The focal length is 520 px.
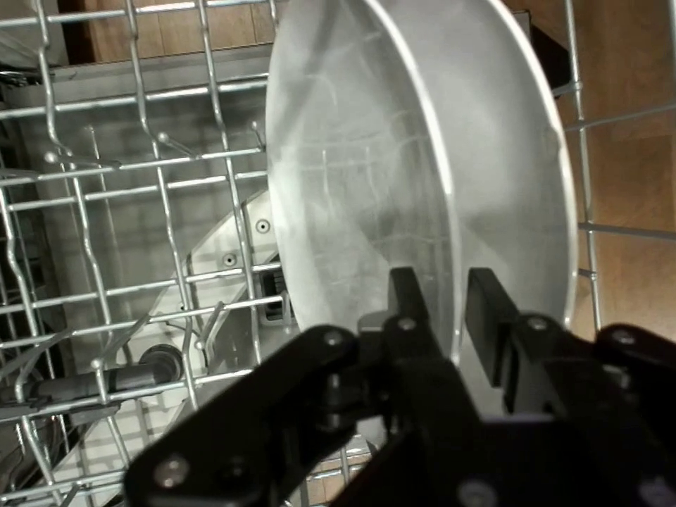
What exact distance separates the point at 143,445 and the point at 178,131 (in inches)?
17.81

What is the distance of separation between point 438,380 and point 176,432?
0.160 feet

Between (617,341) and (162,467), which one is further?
(617,341)

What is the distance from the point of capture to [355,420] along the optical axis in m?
0.12

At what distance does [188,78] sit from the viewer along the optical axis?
66.7cm

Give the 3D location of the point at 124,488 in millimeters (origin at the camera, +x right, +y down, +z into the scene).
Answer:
(-32, 35, 78)

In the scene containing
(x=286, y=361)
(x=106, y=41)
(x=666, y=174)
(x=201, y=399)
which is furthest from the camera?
(x=666, y=174)

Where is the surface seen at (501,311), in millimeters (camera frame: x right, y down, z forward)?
(45, 16, 139)

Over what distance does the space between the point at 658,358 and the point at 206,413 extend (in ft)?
0.31

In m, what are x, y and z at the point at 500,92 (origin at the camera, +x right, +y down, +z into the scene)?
(0.050, -0.050, 0.159)

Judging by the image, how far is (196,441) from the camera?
0.09m

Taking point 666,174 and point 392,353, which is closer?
point 392,353

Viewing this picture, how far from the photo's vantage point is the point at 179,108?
2.250 feet

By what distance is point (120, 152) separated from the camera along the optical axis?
0.69 meters

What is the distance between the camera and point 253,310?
1.095 feet

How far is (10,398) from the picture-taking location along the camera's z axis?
29.9 cm

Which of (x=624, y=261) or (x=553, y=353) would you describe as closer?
(x=553, y=353)

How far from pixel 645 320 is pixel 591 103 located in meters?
0.42

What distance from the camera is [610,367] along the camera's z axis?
0.12m

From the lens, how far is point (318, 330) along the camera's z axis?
0.405ft

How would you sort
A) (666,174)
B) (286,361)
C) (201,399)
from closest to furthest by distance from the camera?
(286,361) < (201,399) < (666,174)

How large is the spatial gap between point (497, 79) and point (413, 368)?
0.333 feet

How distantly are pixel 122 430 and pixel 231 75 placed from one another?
18.35 inches
